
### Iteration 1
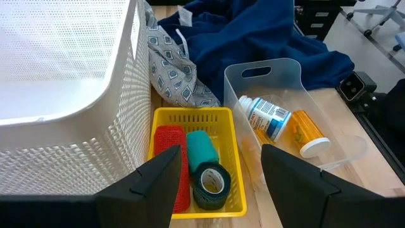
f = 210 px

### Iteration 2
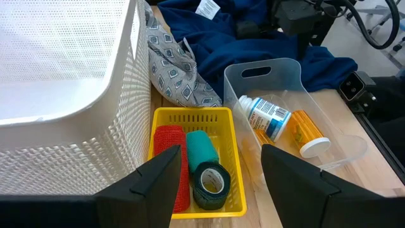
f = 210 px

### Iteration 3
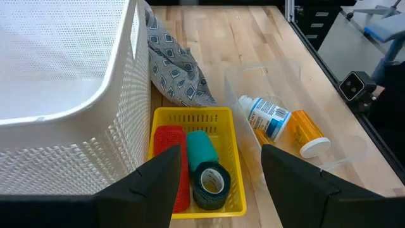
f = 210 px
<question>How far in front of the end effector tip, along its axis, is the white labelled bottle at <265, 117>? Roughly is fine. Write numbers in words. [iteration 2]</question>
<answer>twenty centimetres</answer>
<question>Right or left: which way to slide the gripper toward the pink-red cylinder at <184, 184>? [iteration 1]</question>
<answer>left</answer>
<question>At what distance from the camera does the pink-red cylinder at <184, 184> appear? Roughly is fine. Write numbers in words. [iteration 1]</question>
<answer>twenty-five centimetres</answer>
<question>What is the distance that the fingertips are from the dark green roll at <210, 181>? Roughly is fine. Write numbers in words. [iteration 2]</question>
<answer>sixteen centimetres</answer>
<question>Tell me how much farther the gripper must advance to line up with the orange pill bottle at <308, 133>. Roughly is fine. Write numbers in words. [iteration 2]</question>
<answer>twenty centimetres</answer>
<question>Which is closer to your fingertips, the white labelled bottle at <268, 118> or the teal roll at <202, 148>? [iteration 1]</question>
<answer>the teal roll</answer>
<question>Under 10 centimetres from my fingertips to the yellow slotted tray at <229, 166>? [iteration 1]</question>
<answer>no</answer>
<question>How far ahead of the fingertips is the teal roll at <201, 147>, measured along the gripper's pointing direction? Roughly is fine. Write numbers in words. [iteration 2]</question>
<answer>sixteen centimetres</answer>
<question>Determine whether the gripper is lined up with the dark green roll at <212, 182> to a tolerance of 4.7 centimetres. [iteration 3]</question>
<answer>no</answer>
